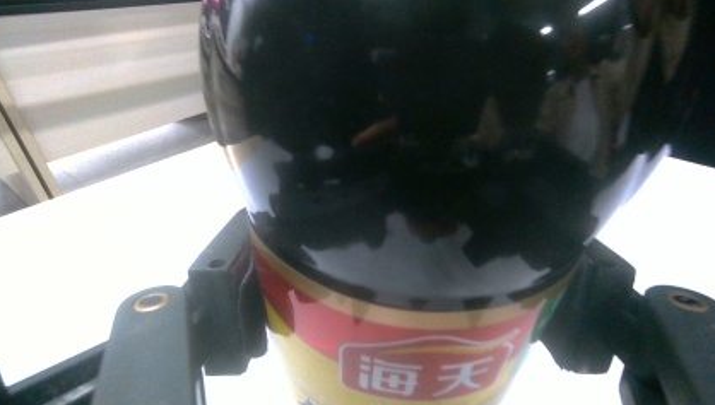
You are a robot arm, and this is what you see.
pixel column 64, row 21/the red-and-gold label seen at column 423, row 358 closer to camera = The red-and-gold label seen at column 423, row 358
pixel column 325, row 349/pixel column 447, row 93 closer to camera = Pixel column 447, row 93
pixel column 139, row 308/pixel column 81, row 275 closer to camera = Pixel column 139, row 308
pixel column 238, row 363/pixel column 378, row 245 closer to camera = Pixel column 378, row 245
